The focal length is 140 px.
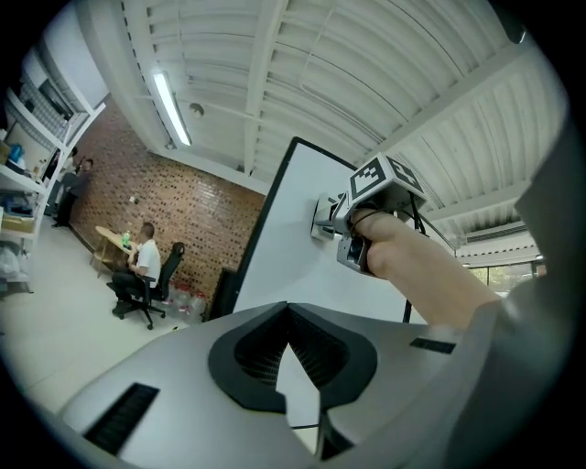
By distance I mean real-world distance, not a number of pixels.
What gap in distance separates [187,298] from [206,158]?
8.657 feet

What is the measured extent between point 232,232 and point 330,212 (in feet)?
7.824

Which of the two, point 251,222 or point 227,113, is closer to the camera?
point 227,113

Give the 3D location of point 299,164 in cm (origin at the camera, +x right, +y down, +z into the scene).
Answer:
(2.9, -19.3, 38.6)

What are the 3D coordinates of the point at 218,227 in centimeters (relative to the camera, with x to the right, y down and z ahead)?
(-126.7, -4.3, 229.9)

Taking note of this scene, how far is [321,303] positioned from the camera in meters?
0.328

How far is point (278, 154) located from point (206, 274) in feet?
7.780

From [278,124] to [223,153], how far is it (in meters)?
1.493

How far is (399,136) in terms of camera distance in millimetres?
1067

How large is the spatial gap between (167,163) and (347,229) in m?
3.601

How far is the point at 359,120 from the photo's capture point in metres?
1.217

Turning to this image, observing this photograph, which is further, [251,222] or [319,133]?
[251,222]

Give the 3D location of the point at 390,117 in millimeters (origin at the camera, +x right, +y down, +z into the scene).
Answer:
(1063, -1193, 1035)

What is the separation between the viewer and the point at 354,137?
4.751ft

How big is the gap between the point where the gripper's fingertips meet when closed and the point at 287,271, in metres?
0.217

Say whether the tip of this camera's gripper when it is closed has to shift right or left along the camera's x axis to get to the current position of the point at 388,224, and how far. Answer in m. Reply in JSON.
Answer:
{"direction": "right", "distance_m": 0.102}

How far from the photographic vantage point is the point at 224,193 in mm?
2440

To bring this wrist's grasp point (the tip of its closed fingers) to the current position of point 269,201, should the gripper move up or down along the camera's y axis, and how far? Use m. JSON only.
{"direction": "up", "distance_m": 0.126}

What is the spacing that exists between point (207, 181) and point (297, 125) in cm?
192.1

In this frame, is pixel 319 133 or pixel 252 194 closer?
pixel 319 133

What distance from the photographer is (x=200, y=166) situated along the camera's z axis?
2.375m

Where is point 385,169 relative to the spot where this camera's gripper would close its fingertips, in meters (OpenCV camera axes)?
(0.106, -0.126, 0.029)

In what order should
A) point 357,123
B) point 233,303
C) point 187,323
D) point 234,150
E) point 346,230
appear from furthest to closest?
point 234,150 → point 187,323 → point 357,123 → point 233,303 → point 346,230

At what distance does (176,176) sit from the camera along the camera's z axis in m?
2.203

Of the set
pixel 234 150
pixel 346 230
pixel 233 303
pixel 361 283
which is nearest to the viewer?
pixel 346 230

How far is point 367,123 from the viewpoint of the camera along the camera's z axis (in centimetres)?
120.6

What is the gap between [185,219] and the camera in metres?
2.136
